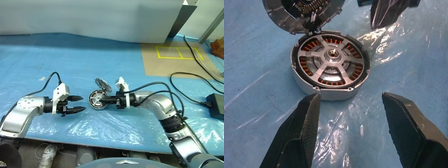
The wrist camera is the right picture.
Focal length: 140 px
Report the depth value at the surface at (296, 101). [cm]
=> Roughly 16 cm
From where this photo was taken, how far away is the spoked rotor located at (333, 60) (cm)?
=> Roughly 16 cm
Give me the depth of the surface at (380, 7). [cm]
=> Roughly 13 cm
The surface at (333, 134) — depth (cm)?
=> Roughly 15 cm
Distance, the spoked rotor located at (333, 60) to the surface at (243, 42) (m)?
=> Roughly 0.13 m
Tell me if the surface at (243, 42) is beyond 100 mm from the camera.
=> Yes
